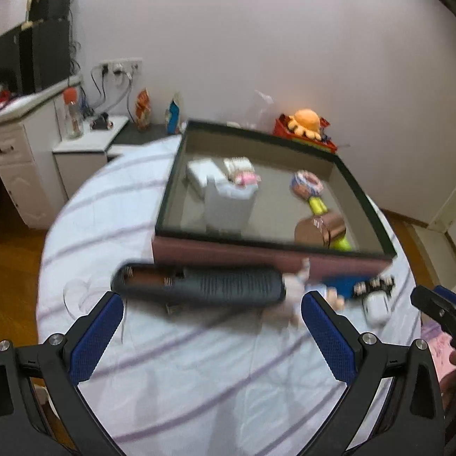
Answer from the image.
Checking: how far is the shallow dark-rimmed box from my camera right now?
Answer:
25.1 cm.
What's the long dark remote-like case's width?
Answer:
3.5 cm.
